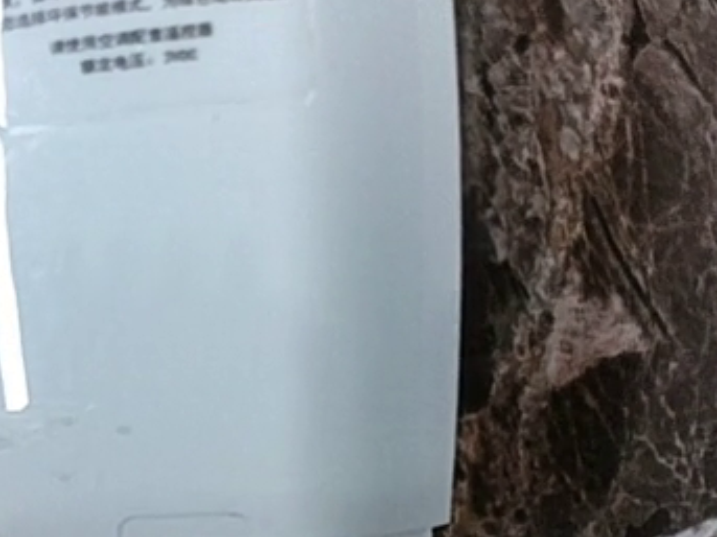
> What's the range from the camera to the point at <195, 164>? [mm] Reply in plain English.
The point at <195, 164> sits 58 millimetres from the camera.
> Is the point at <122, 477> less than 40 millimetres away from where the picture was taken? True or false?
false
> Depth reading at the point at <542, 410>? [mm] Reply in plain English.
The point at <542, 410> sits 88 millimetres from the camera.
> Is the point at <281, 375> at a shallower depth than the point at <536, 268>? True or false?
true
